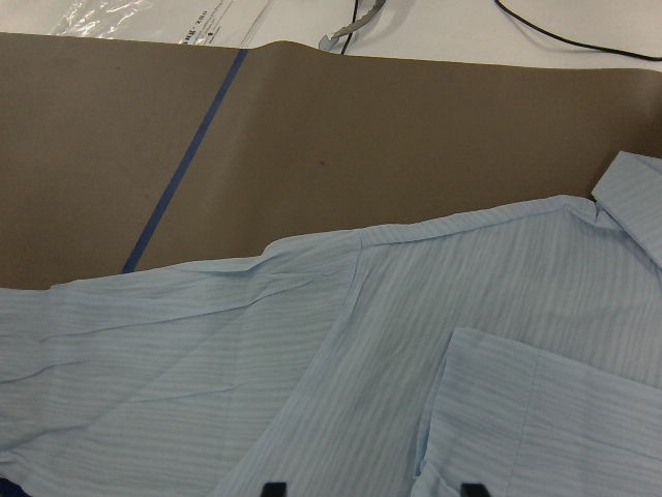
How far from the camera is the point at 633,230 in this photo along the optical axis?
290 millimetres

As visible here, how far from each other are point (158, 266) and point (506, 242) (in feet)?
0.819

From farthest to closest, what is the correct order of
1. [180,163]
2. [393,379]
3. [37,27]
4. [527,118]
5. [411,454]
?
[37,27] → [180,163] → [527,118] → [393,379] → [411,454]

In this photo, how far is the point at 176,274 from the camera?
1.159 feet

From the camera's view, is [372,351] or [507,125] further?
[507,125]

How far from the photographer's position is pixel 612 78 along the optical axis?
0.352 meters

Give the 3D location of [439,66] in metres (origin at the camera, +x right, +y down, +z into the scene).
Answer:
(0.088, -0.149, 0.395)

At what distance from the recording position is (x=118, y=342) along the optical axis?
33.7 centimetres

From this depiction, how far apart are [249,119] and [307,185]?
0.307 feet

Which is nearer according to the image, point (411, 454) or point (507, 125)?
point (411, 454)

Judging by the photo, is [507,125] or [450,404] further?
[507,125]

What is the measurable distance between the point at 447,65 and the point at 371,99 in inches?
2.69

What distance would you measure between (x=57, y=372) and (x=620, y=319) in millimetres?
368

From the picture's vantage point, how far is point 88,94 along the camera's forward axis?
1.560 feet

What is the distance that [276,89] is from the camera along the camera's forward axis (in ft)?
1.385

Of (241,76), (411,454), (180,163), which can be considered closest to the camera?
(411,454)

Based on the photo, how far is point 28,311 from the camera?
1.200ft

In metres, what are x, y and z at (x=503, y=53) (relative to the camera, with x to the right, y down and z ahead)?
(0.187, -0.212, 0.524)

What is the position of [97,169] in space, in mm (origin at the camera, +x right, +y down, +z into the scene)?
(-208, -69, 423)

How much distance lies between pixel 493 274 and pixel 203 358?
197mm

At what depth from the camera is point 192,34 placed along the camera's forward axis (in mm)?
649

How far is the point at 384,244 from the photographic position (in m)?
0.329

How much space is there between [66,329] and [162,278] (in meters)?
0.080
